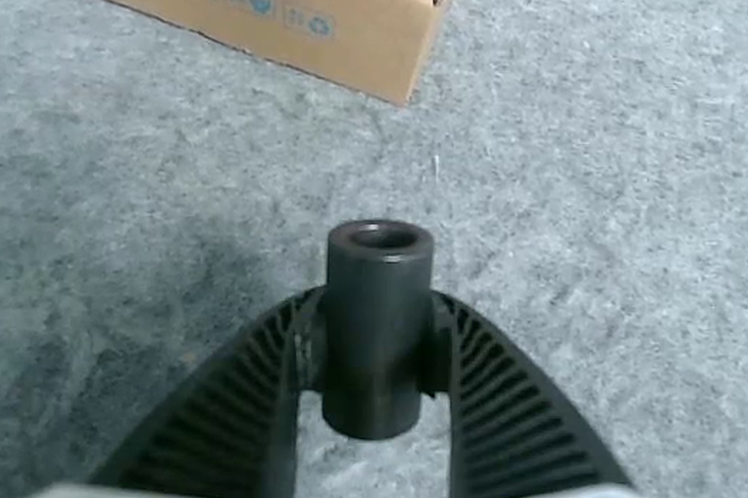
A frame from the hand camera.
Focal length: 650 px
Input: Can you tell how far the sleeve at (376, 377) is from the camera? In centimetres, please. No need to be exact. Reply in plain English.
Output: Along the camera's viewing axis, the sleeve at (376, 377) is 12 cm out.
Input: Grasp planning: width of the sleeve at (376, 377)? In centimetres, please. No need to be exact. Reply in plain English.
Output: From the image, the width of the sleeve at (376, 377) is estimated at 2 cm.
